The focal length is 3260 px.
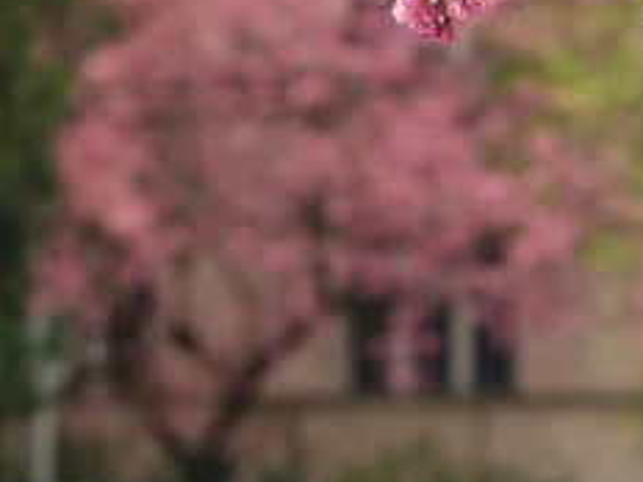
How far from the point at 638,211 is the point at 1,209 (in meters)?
13.8

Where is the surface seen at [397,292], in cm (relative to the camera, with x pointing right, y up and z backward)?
(89, -60, -3790)

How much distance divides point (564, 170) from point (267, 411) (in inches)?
205

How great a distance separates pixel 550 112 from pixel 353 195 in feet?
8.32

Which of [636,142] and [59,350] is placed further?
[636,142]

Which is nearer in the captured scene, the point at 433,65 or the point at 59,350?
the point at 59,350

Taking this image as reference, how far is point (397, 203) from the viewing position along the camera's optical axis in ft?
121

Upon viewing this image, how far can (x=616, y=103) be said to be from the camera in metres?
36.2

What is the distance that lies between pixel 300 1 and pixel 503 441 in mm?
6369

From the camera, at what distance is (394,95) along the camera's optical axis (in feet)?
123

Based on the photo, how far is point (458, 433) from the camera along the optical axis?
130ft

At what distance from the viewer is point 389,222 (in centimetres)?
3706

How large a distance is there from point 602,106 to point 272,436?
6462 millimetres

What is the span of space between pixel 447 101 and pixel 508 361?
437 cm

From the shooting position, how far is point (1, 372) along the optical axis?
76.2 ft

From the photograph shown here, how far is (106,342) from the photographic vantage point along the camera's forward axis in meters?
38.2

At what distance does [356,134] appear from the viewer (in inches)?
1463

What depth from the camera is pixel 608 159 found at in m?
37.4

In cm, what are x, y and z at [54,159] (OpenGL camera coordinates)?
(-207, 63, -2525)

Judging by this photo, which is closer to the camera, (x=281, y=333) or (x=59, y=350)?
(x=59, y=350)

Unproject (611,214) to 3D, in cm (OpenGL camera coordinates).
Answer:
(335, 30, -3757)
